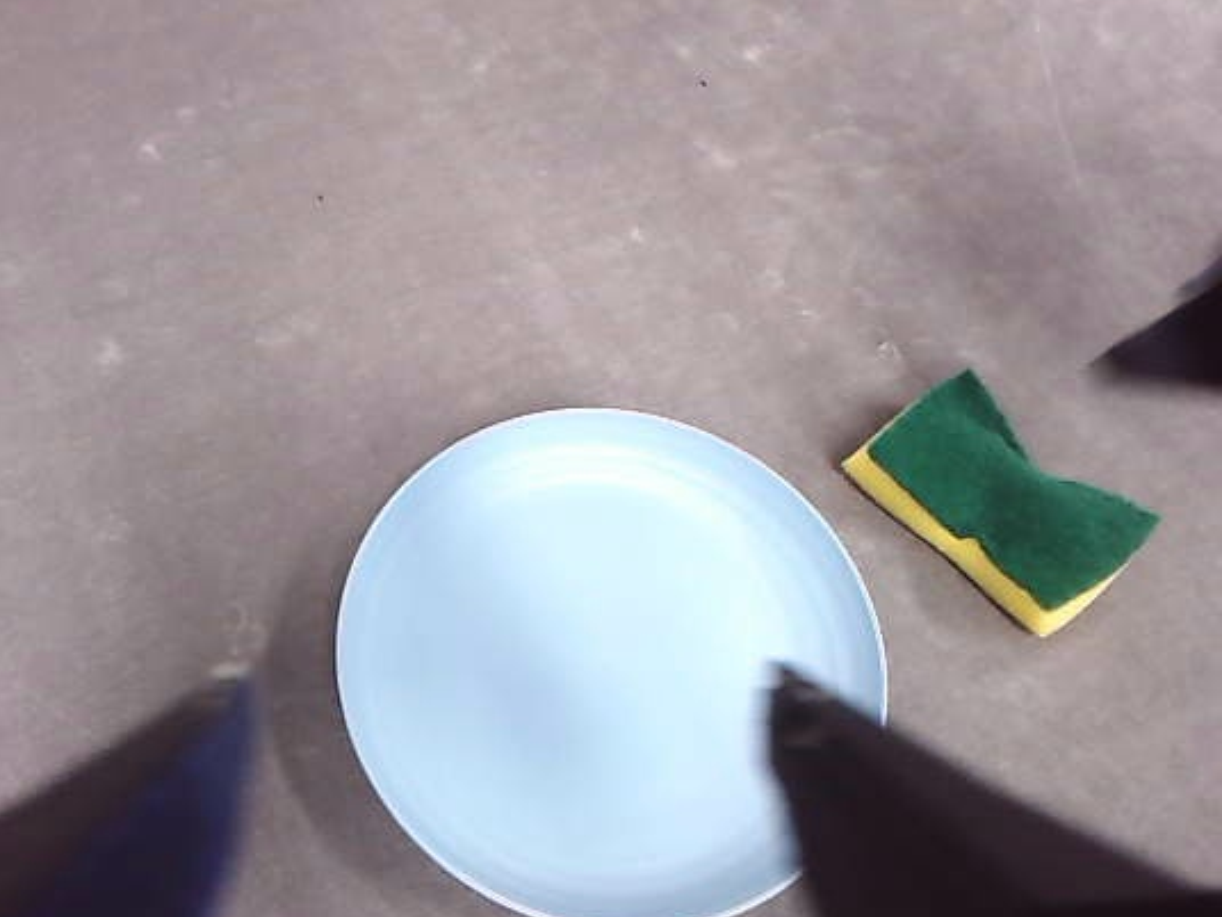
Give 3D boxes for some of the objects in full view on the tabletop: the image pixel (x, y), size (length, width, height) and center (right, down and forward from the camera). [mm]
green and yellow sponge: [951, 466], [100, 60, 39], [153, 19, 440] mm

